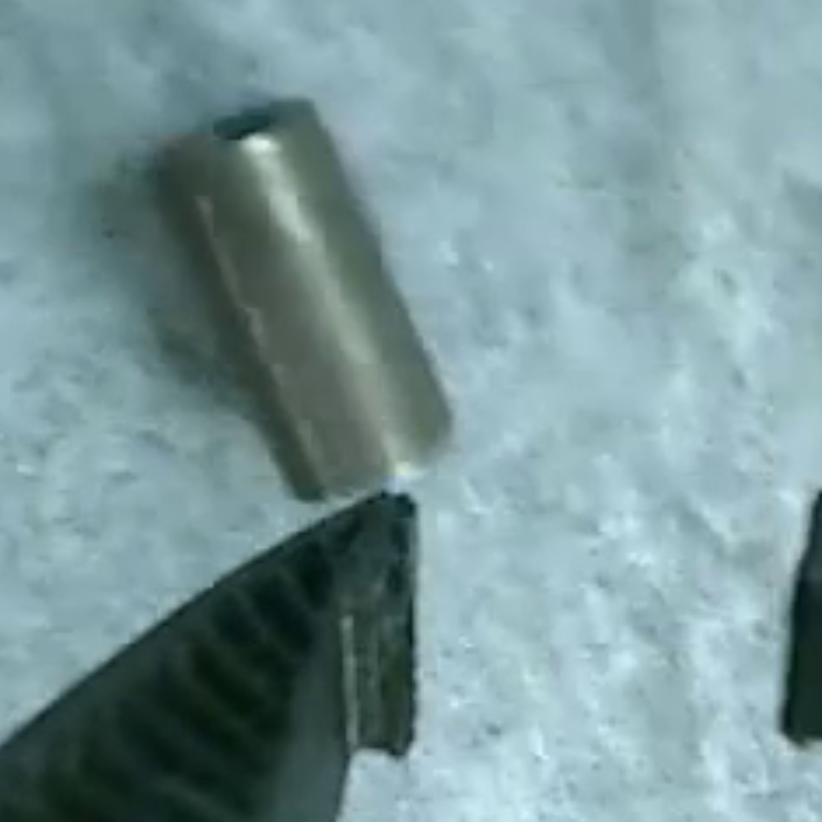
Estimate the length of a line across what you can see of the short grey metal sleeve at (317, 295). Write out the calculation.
Real size ≈ 1.7 cm
Opposite edges: (225, 336), (386, 266)
Apparent size = √((386 - 225)² + (336 - 266)²) = 176 px
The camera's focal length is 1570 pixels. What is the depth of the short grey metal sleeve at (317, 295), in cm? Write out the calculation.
Distance = focal length · real size / apparent size = 1570 · 1.7 / 176 = 15.2 cm
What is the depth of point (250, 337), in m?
0.15
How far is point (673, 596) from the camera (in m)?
0.17
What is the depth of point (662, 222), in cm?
15.4
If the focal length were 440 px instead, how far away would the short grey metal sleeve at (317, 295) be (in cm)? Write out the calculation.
Distance = focal length · real size / apparent size = 440 · 1.7 / 176 = 4.2 cm
